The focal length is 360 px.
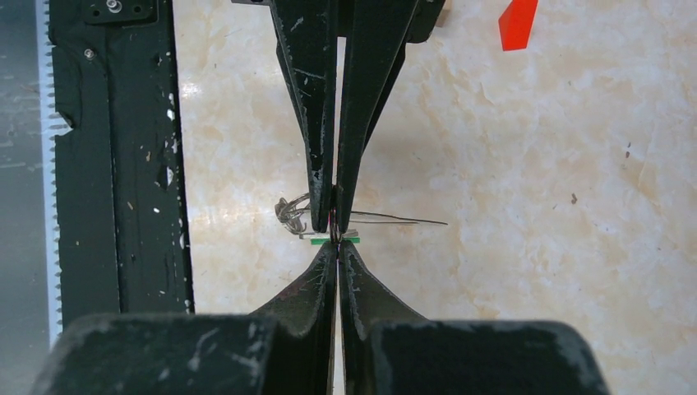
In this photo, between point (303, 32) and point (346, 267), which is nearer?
point (303, 32)

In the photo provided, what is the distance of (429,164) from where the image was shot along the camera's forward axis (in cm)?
35.3

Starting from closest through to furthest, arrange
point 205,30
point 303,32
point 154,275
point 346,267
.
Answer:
1. point 303,32
2. point 346,267
3. point 154,275
4. point 205,30

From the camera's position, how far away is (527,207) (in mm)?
351

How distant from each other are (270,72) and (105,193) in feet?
0.651

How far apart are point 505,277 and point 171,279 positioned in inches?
12.63

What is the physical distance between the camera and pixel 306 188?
1.151 feet

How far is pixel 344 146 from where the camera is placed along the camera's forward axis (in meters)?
0.106

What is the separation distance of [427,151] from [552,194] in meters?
0.132

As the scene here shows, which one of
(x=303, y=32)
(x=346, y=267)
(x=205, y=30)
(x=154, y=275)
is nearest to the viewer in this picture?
(x=303, y=32)

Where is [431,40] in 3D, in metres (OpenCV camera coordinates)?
(0.085, -0.164, 0.365)

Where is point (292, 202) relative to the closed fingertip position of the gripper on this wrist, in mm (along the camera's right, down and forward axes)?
(-50, -18, 190)

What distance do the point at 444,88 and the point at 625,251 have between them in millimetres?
243

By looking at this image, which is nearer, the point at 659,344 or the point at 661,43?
the point at 659,344

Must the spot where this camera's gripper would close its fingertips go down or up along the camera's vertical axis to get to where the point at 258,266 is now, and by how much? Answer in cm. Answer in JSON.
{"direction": "down", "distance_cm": 4.3}

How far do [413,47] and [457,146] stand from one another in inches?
4.38

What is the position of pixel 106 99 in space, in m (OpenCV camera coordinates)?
(-0.238, -0.099, 0.346)

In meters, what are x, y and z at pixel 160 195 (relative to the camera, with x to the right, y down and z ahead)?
(-0.182, -0.004, 0.343)

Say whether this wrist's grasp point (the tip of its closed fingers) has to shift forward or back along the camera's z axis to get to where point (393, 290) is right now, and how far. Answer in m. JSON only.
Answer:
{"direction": "forward", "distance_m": 0.192}

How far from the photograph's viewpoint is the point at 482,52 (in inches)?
14.36

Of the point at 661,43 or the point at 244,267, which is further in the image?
the point at 661,43

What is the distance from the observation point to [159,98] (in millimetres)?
352

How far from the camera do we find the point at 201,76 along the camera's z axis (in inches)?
14.06

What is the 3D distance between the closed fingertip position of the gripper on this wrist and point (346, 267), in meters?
0.039

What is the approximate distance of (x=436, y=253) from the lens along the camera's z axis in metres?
0.345

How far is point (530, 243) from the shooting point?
34.8 centimetres
